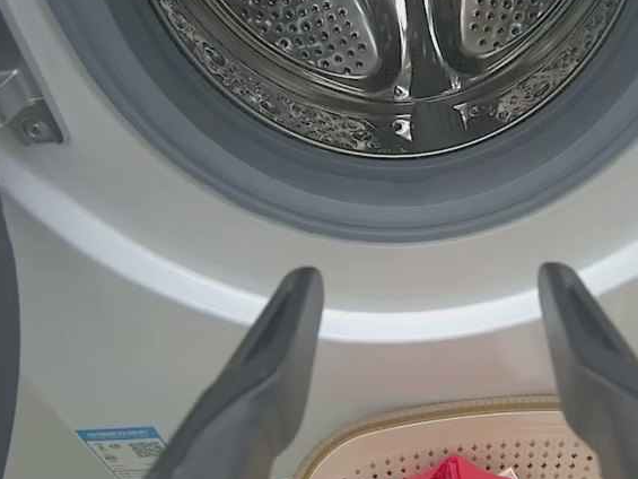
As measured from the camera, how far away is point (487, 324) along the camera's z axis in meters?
0.37

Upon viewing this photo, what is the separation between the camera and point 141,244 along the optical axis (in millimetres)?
347

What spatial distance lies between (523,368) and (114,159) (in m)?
0.30

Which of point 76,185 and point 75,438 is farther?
point 75,438

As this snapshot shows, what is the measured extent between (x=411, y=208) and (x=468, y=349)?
122 millimetres

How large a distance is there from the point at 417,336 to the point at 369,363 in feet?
0.14

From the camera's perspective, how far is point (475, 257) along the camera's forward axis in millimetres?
341

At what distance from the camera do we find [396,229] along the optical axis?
13.48 inches

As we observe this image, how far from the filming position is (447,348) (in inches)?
15.22

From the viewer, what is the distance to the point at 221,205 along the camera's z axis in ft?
1.11

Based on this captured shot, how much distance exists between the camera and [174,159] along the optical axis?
320 millimetres

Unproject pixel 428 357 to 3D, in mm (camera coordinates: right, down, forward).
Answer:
(79, 85, 394)

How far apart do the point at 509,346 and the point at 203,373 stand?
0.22m

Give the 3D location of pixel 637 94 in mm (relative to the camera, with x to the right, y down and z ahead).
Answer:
(168, -77, 266)

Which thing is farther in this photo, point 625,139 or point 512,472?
point 512,472

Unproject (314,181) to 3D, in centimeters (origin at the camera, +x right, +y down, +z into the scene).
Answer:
(-0.1, -3.4, 32.7)

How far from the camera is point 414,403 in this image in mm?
422

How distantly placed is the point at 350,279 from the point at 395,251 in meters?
0.04

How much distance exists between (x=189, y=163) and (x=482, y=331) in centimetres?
21.8

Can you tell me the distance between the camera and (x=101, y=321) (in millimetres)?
391
